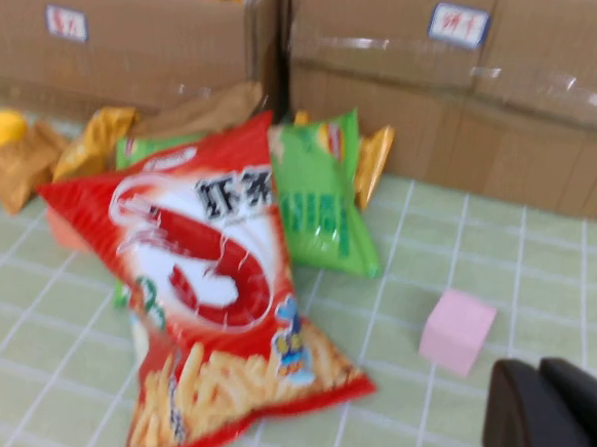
Prompt: Say whether the surface at x=508, y=118 sits closer to the lens than the surface at x=339, y=417 does.
Response: no

Prompt: Which has the lower depth value, the surface at x=503, y=5 or the surface at x=340, y=117?
Response: the surface at x=503, y=5

Prompt: is the camera less than 70 centimeters away from the surface at x=363, y=23
Response: yes

Prompt: So how far away from us is the surface at x=279, y=52 in this picture?
Response: 54.0 centimeters

Prompt: Is the surface at x=470, y=147 nearer than 100 centimeters to the camera or not?
Response: yes

Prompt: The surface at x=503, y=5 and the surface at x=340, y=117: distance?
Response: 14.8 centimeters

